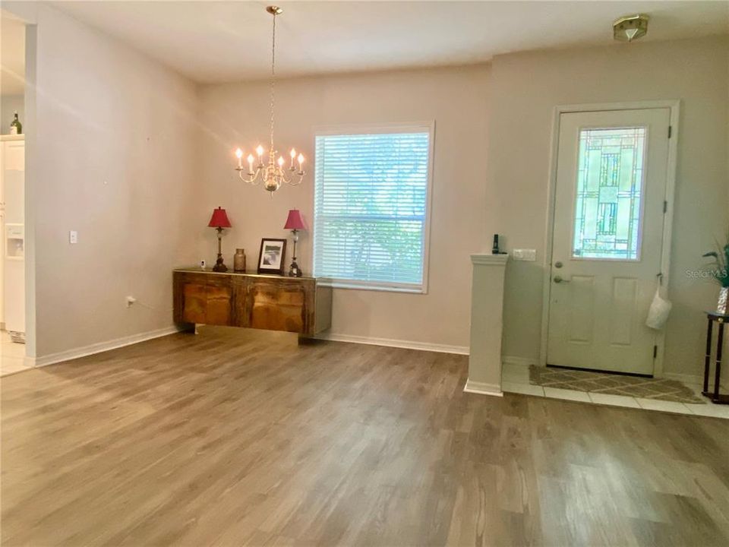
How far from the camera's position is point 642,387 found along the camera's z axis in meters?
3.79

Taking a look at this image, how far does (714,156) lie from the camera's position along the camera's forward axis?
151 inches

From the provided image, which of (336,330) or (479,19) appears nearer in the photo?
(479,19)

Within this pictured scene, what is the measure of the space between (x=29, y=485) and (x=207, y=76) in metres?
4.60

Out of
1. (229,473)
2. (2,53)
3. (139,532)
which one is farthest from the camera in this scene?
(2,53)

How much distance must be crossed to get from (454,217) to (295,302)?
1.93 metres

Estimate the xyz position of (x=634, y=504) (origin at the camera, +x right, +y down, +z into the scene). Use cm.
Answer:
(124, 106, 205)

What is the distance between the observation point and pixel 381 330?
506 centimetres

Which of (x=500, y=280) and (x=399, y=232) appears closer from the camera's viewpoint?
(x=500, y=280)

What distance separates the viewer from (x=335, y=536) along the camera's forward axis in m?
1.76

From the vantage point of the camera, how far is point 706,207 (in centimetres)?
387

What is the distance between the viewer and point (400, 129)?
15.9 ft

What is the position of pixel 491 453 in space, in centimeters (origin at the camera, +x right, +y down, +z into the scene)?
(71, 100, 251)

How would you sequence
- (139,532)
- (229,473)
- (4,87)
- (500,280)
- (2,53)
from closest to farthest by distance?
(139,532) → (229,473) → (500,280) → (2,53) → (4,87)

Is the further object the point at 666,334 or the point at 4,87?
the point at 4,87

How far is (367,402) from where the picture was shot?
3264 mm

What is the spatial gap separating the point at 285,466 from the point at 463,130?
3.73m

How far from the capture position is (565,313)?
4.23 m

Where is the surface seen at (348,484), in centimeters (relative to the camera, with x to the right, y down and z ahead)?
(-8, 101, 215)

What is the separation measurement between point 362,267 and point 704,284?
3.23m

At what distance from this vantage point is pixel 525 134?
168 inches

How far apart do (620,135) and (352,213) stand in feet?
8.93

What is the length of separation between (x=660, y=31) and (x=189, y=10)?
389 cm
